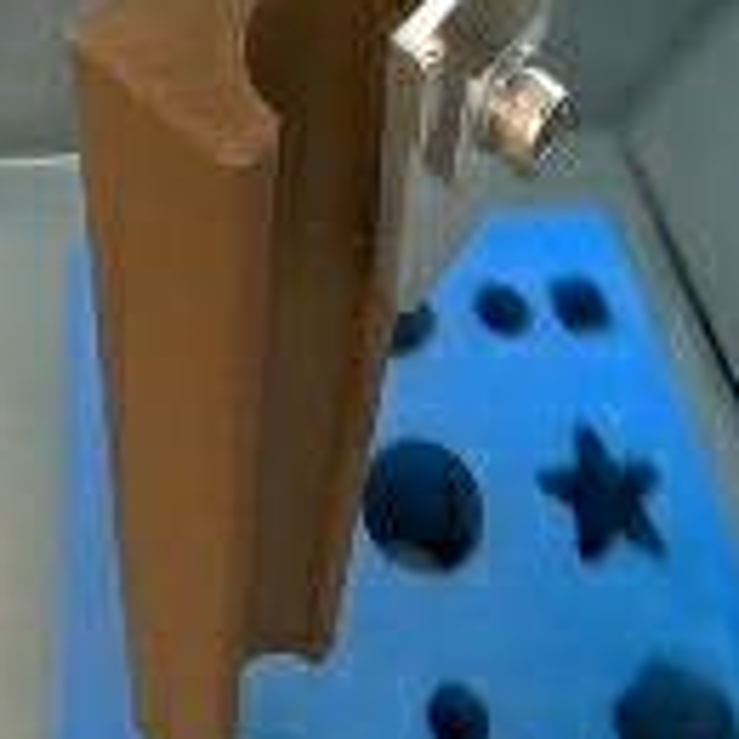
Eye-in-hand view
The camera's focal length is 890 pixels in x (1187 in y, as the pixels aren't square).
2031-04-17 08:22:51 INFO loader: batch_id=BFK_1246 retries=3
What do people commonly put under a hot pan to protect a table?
A trivet or heat-proof mat
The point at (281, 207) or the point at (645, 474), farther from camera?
The point at (645, 474)
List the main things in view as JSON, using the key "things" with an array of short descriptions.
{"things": ["brown gripper part", "silver metal bracket", "metal screw", "blue board with shaped holes", "grey walls"]}
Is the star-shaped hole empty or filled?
Empty
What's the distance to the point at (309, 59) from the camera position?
12.8 cm
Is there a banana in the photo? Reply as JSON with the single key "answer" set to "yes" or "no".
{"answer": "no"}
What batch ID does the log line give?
The batch ID in the log line is BFK_1246.
